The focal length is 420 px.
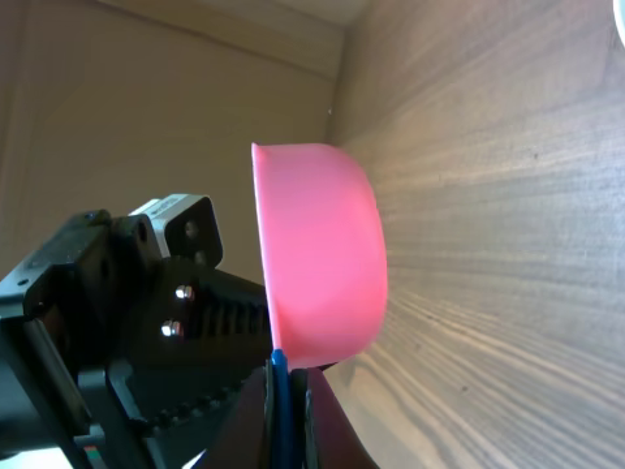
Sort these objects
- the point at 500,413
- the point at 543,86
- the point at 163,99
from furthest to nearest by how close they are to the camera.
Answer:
the point at 163,99
the point at 543,86
the point at 500,413

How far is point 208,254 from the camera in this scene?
22.4cm

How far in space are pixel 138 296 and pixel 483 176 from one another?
339 mm

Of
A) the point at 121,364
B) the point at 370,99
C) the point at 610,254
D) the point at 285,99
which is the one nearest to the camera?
the point at 121,364

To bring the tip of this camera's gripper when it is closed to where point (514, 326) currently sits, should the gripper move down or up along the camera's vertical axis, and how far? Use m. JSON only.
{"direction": "down", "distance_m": 0.035}

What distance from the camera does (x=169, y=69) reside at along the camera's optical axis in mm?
789

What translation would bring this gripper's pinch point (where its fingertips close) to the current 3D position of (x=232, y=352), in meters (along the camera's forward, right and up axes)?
(0.039, -0.020, -0.003)

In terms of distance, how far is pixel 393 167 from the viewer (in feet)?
1.872

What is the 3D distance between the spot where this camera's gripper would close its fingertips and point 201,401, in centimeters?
5.4

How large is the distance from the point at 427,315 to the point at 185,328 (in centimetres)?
33.9

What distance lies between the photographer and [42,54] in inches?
28.60

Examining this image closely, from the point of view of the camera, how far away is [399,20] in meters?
0.648

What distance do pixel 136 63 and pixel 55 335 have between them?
0.784m

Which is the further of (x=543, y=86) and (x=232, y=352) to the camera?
(x=543, y=86)

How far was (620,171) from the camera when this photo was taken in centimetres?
27.4

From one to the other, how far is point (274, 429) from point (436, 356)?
14.37 inches

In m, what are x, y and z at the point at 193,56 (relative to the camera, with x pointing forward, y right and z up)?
(0.801, -0.231, 0.344)

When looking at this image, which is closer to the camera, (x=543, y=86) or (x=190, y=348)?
(x=190, y=348)

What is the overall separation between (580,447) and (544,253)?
0.416 feet

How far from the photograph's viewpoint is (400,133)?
57.4 centimetres

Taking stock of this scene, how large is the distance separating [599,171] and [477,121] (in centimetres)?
15.2

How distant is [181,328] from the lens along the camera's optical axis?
136 mm

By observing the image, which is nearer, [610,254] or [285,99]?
[610,254]

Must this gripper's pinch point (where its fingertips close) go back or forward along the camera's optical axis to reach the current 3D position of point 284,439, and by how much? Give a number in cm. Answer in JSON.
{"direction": "back", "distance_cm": 1.8}

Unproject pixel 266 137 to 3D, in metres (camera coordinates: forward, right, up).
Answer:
(0.845, -0.094, 0.195)

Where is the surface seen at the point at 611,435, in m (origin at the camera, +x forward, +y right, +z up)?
(0.249, 0.170, -0.115)

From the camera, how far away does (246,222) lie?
838mm
